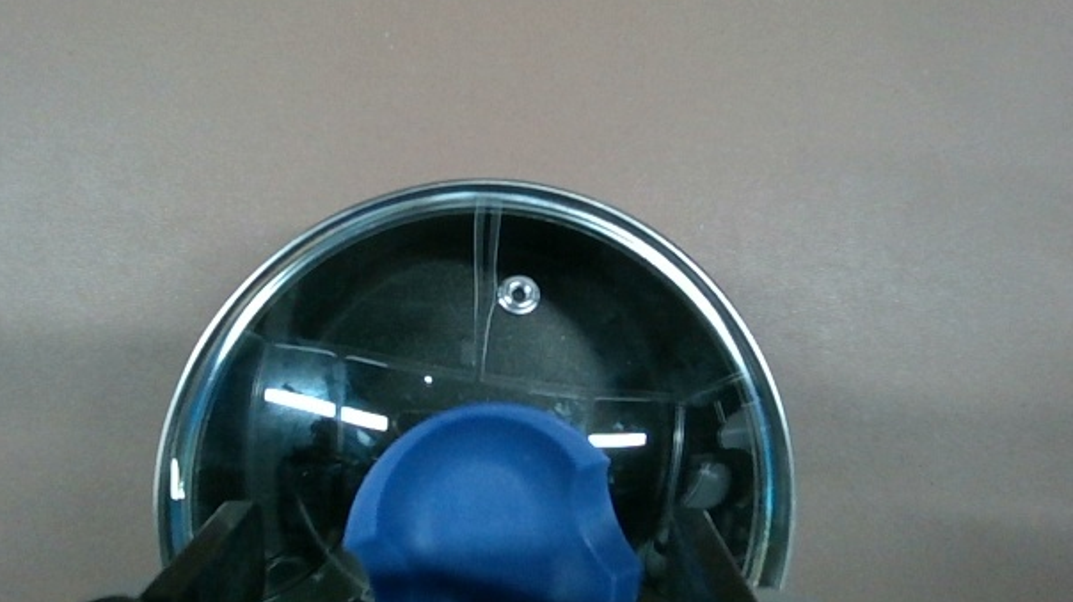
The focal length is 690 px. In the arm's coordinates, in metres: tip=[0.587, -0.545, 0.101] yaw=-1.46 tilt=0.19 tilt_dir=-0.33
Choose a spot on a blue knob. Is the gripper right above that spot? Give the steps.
Blue knob: pixel (491, 537)
Where the gripper would land: (466, 546)
Offset right in the image ≈ 0.004 m
Offset up in the image ≈ 0.011 m
Image right, in the arm's axes = (cos(yaw), sin(yaw)) = (cos(-1.46), sin(-1.46)) = (0.111, -0.994)
Image up, in the arm's axes = (-sin(yaw), cos(yaw)) = (0.994, 0.111)
Move = offset right × image right + offset up × image up = 0.004 × (0.111, -0.994) + 0.011 × (0.994, 0.111) = (0.011, -0.003) m
New position = tip + move = (0.587, -0.545) + (0.011, -0.003) = (0.598, -0.548) m
Length of the move = √(0.011² + (-0.003)²) = 0.011 m
Lined up (within 0.02 m)? 0.011 < 0.02, so yes
